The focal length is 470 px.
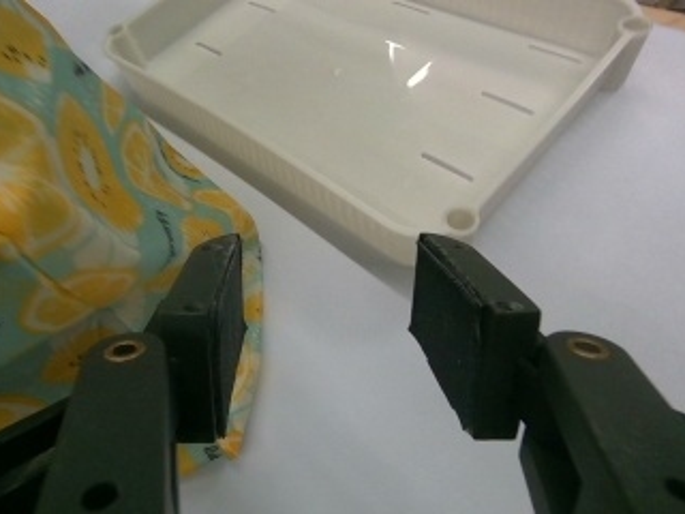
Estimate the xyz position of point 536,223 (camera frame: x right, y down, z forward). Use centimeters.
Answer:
(10.1, -1.7, 25.4)

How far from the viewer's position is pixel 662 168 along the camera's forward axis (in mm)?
261

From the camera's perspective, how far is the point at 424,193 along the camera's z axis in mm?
272

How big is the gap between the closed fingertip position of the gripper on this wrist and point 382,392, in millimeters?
120

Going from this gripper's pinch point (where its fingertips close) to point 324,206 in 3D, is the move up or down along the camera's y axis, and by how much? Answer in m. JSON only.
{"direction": "up", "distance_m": 0.035}

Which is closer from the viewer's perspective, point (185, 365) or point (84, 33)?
point (185, 365)

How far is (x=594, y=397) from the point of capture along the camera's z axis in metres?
0.06

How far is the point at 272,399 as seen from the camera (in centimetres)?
22.3

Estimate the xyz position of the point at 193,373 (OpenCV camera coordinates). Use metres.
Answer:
(-0.024, 0.019, 0.074)

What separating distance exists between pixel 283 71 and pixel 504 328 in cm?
32.0

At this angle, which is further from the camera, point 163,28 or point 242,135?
point 163,28

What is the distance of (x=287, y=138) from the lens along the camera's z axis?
0.31 meters

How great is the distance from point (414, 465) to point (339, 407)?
4.0 centimetres

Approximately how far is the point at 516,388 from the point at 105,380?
0.209 feet

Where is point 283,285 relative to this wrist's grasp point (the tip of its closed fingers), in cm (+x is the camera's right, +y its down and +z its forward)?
(-3.2, 0.9, 14.2)

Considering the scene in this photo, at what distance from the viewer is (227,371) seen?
0.269 feet

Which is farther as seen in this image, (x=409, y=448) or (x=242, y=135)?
(x=242, y=135)

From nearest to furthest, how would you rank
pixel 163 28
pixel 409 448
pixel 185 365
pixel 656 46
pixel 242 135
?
pixel 185 365, pixel 409 448, pixel 242 135, pixel 656 46, pixel 163 28

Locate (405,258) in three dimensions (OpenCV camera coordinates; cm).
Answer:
(3.1, 0.1, 23.7)

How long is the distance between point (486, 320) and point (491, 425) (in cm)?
2.0

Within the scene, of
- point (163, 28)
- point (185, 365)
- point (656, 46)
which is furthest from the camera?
point (163, 28)

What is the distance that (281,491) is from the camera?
200 millimetres

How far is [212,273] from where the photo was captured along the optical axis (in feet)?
0.28

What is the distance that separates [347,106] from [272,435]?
0.714ft

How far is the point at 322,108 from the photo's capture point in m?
0.32

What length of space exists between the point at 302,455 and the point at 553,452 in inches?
6.16

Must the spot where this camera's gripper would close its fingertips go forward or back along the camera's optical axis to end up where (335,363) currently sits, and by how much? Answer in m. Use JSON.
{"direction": "forward", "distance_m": 0.115}
